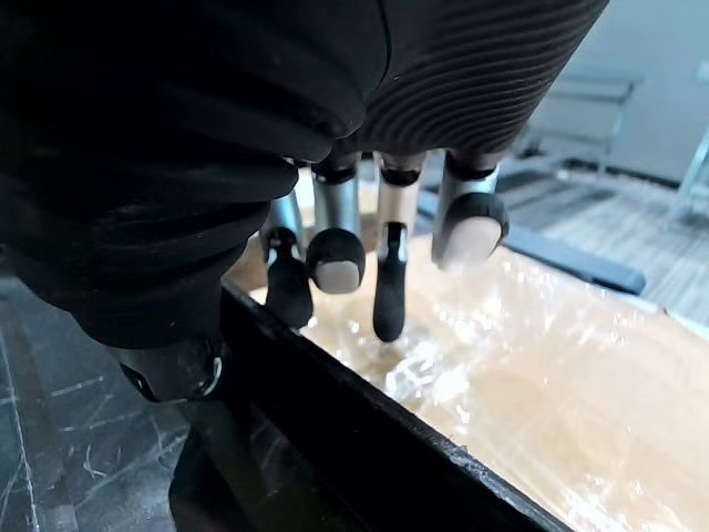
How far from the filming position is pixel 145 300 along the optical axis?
0.067 m

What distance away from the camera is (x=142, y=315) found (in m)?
0.069

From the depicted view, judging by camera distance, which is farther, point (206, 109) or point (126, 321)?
point (126, 321)

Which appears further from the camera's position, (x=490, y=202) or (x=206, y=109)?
(x=490, y=202)

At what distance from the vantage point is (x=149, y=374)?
0.083 m

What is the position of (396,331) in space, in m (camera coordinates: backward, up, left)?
(-0.130, -0.020, -0.019)

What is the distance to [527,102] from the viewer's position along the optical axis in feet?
0.288

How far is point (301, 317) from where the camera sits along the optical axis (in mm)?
116

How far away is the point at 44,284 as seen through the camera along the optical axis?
0.061 m

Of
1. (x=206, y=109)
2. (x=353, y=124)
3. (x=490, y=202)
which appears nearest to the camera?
(x=206, y=109)

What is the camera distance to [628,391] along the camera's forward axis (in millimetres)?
159

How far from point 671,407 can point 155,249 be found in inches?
8.41

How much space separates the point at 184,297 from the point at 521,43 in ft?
0.284

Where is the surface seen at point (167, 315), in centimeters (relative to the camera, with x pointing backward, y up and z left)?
(-7.1, -0.7, 3.8)

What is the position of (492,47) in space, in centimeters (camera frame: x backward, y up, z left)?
(-6.8, 4.7, -2.9)

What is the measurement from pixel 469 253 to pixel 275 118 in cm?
9.5

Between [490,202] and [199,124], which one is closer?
[199,124]

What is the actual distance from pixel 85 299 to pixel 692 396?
237mm

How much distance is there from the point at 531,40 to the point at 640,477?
0.532ft

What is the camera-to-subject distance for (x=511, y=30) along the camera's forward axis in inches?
2.56

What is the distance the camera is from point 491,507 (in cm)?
6.1

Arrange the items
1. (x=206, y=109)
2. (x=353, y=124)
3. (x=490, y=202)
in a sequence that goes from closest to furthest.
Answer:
(x=206, y=109) < (x=353, y=124) < (x=490, y=202)
